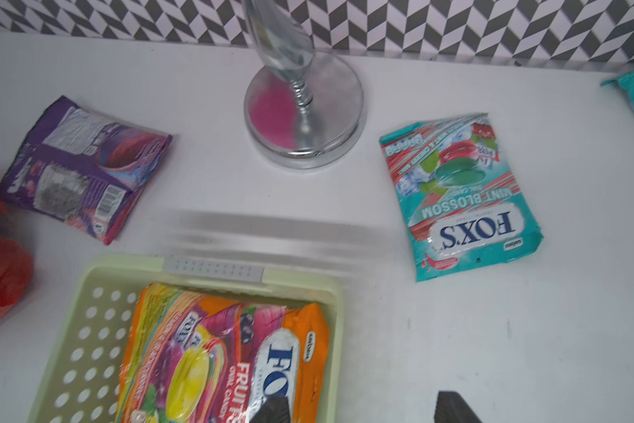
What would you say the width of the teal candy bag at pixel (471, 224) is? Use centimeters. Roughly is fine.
The teal candy bag at pixel (471, 224): about 13 cm.
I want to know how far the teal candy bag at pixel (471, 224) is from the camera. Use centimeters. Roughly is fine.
The depth is 28 cm.
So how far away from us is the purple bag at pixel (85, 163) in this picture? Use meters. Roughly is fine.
Its depth is about 0.32 m.
